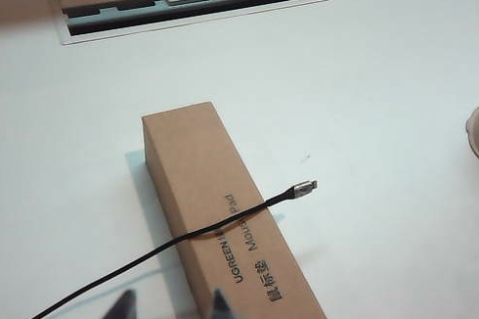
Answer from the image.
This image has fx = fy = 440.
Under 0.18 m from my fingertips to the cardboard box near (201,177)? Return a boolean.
false

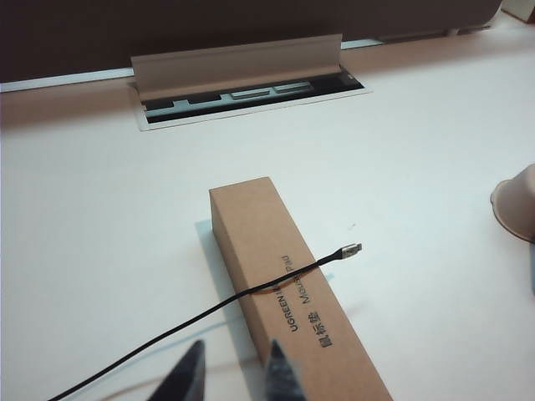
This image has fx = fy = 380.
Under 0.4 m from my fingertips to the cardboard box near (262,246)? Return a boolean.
true

